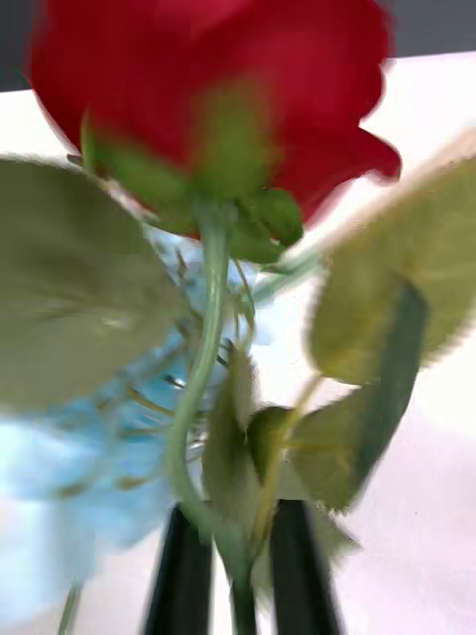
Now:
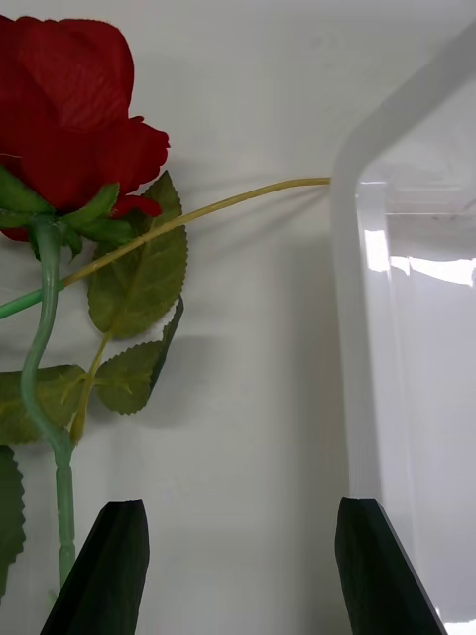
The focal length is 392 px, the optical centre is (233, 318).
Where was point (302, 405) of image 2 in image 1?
out of view
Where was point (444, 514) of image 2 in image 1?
out of view
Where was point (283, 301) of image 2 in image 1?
out of view
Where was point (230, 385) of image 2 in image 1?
out of view
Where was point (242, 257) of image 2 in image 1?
out of view
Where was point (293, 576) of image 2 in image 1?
out of view
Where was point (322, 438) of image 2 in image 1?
out of view
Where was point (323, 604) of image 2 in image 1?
out of view
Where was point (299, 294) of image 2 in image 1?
out of view
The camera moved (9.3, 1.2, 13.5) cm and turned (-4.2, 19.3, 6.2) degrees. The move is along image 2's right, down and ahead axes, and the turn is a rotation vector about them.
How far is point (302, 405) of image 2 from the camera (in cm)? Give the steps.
In image 1: out of view, so can't triangulate
Depth by eye ≈ 17.9 cm
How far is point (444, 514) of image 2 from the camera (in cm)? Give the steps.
In image 1: out of view, so can't triangulate
Depth by eye ≈ 16.9 cm
